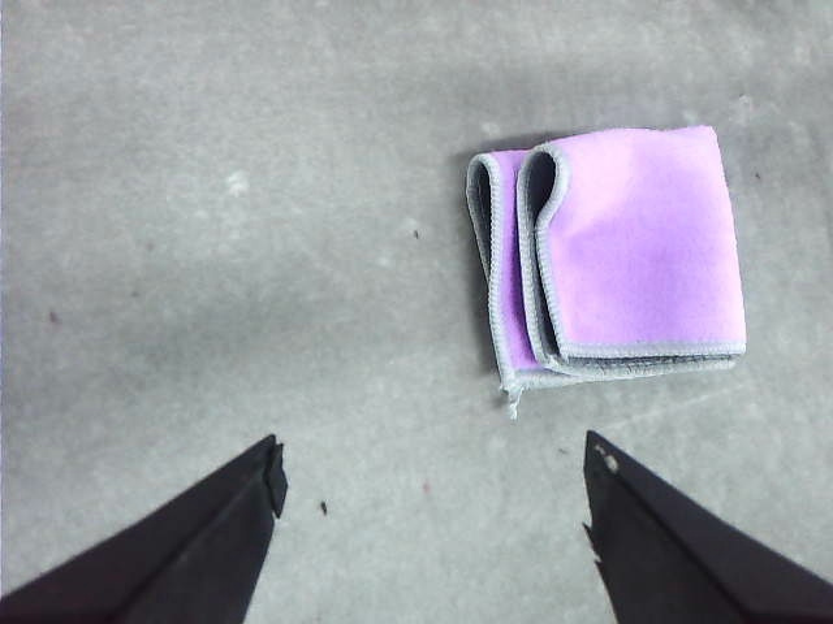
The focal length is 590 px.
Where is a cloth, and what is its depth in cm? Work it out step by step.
Location: (605, 228)
Endpoints: (587, 135), (629, 377)
Span in pixels = sqrt((629 - 587)^2 + (377 - 135)^2) = 246 px
Actual span ≈ 11.6 cm
Depth = focal length * actual span / span in pixels = 590 * 11.6 / 246 = 27.8 cm
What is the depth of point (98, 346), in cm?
22.6
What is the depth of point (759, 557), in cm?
8.1
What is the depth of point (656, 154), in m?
0.286
